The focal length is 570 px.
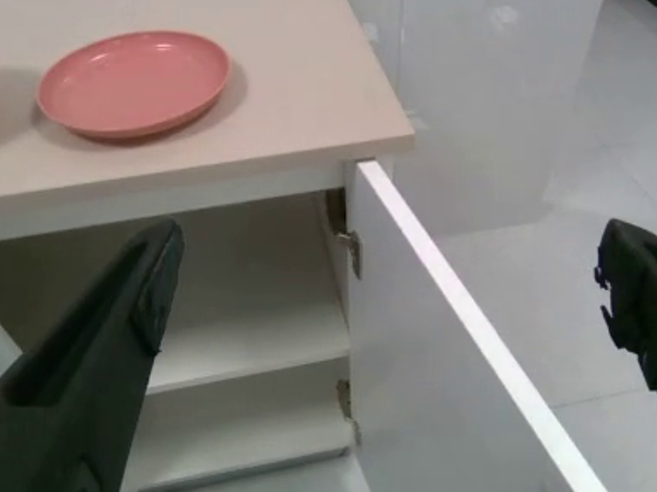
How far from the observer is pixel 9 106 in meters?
0.518

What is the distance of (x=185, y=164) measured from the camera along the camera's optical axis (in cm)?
44.3

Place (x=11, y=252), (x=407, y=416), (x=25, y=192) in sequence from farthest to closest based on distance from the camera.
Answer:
(x=11, y=252) → (x=407, y=416) → (x=25, y=192)

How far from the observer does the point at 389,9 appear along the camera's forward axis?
1019mm

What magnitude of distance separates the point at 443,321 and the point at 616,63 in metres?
1.844

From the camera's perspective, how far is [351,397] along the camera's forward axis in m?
0.823

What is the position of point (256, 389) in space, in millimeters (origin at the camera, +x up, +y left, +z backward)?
(-252, 127, -990)

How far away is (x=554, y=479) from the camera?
29.1 centimetres

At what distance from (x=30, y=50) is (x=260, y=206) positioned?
40.1 cm

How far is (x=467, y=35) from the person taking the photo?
1087mm

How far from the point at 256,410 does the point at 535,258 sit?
0.771m

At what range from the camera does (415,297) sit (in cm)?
42.1

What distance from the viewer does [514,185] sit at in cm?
142.0

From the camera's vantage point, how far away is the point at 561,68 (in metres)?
1.180

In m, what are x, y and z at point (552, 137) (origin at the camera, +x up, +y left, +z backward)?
(0.258, -0.528, -1.312)

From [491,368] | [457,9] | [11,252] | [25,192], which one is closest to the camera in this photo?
[491,368]

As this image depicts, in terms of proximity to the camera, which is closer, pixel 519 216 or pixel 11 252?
pixel 11 252

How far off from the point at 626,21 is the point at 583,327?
136.8 cm

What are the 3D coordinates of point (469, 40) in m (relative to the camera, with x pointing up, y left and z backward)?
(0.403, -0.274, -1.093)

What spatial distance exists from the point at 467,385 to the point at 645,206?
1343mm

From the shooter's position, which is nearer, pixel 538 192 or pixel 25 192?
pixel 25 192

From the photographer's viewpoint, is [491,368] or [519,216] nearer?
[491,368]

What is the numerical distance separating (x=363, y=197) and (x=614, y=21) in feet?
6.517
